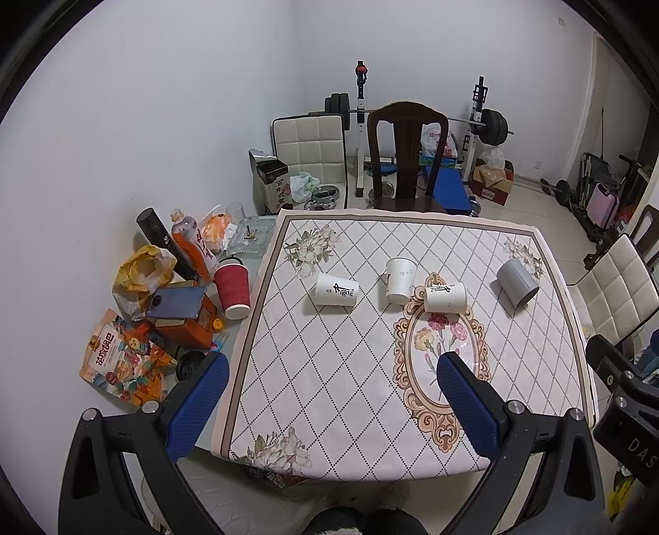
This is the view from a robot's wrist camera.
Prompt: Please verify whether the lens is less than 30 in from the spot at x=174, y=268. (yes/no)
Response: Yes.

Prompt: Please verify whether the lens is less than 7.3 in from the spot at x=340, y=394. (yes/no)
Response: No.

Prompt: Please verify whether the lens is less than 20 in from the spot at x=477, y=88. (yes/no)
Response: No.

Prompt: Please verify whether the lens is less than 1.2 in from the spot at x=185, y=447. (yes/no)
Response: No.

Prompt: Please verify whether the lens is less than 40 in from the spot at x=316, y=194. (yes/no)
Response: No.

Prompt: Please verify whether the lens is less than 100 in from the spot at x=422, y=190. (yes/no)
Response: Yes.

